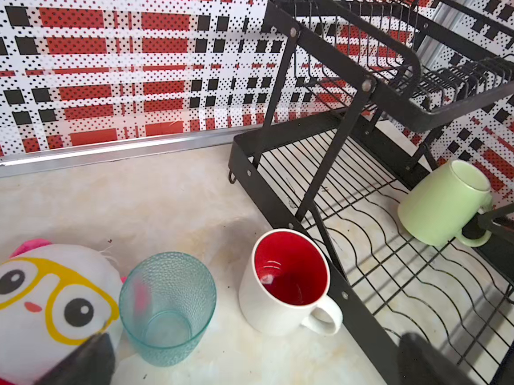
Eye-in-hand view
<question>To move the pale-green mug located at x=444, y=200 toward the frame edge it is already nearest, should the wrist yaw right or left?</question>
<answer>left</answer>
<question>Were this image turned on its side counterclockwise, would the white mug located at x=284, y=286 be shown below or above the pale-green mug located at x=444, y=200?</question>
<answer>below</answer>
